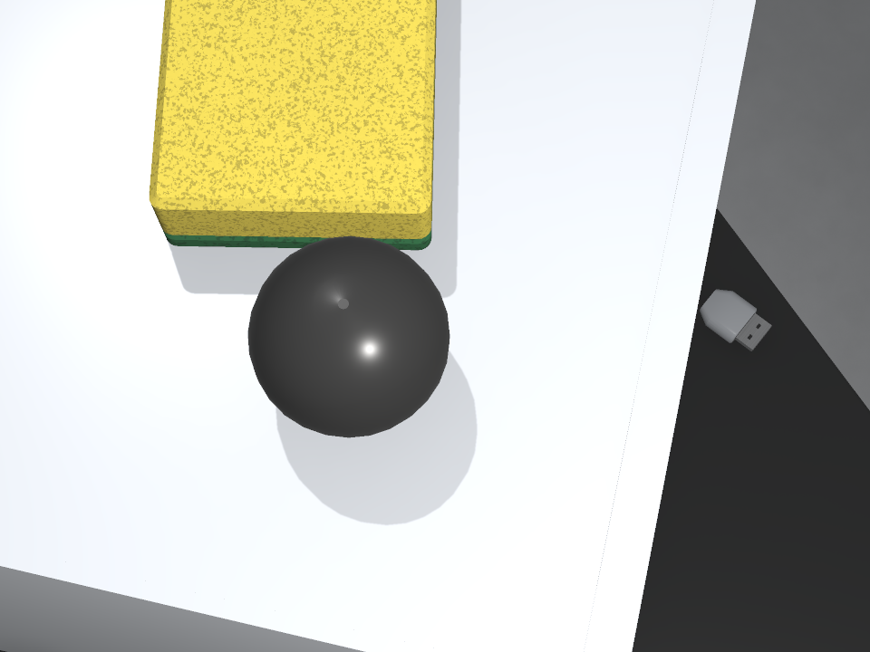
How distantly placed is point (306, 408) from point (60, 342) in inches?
2.76

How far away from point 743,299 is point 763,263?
2.270 feet

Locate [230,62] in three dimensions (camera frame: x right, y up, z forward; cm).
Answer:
(-4.6, 5.9, 35.6)

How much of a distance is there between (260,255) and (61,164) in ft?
0.174

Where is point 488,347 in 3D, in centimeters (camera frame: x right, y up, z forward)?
(1.2, -0.5, 36.1)

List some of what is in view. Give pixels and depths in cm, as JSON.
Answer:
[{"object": "ball", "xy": [349, 337], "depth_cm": 31.7}]

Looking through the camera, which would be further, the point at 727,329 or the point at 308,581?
the point at 727,329

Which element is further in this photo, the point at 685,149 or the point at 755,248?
the point at 755,248

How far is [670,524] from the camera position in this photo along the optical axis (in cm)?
65.6

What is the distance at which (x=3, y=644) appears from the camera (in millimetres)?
601

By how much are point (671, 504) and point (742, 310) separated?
0.291 feet

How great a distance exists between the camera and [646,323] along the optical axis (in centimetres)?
36.2

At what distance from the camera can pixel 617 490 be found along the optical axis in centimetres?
35.0

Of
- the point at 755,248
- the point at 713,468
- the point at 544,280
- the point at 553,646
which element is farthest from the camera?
the point at 755,248

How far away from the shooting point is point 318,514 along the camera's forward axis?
13.72 inches

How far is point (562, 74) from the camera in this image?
0.382 meters

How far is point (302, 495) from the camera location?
0.350 meters

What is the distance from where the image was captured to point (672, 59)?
38.3cm
